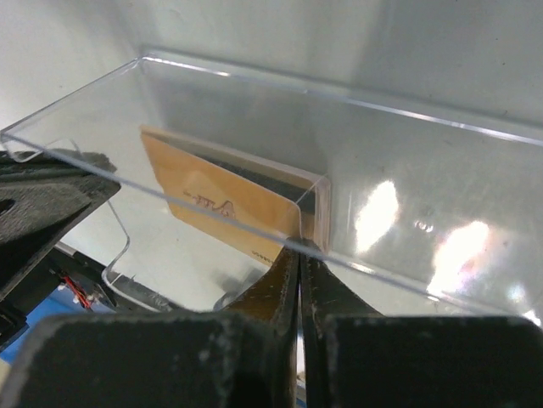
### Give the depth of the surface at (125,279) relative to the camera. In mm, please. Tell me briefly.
395 millimeters from the camera.

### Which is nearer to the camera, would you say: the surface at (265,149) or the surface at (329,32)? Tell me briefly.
The surface at (329,32), by the look of it.

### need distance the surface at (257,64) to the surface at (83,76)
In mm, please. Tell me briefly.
Approximately 106 millimeters.

